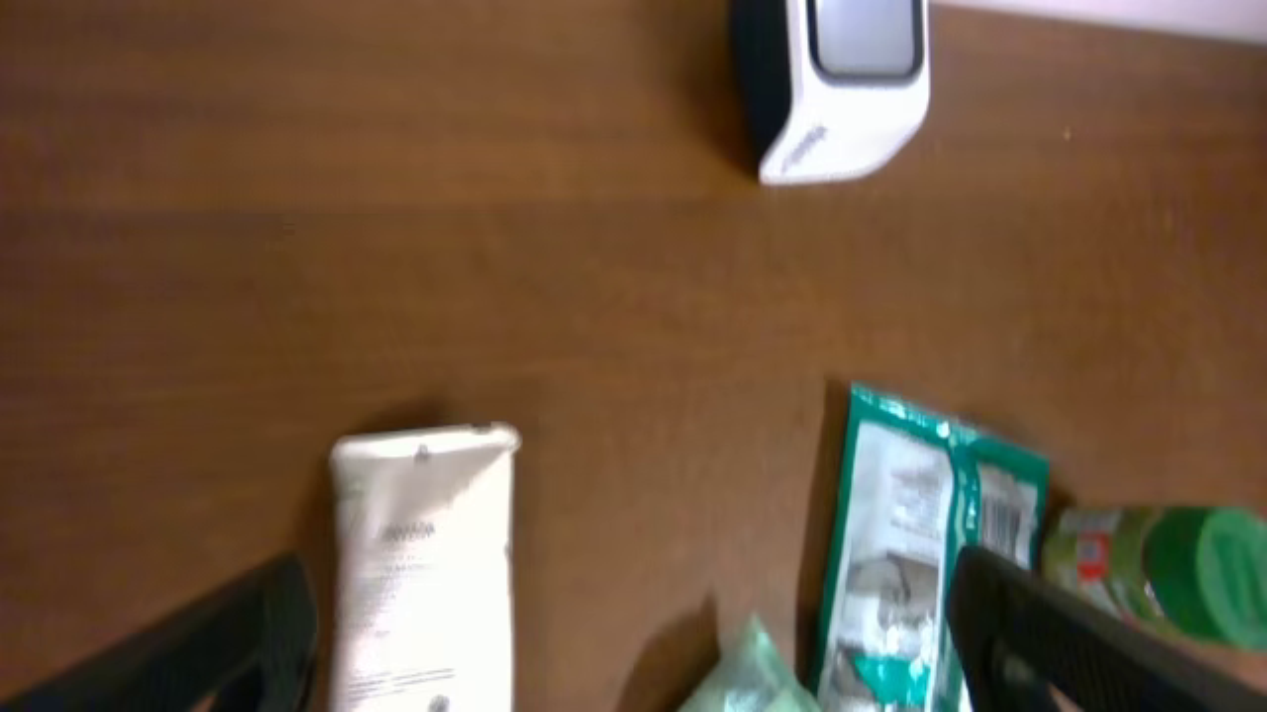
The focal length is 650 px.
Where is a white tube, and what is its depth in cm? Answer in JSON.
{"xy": [424, 651], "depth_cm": 23.3}
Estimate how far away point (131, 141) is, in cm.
26.9
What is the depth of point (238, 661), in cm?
7.8
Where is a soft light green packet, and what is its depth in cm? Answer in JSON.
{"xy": [749, 683], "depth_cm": 28.0}
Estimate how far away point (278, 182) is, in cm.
28.5
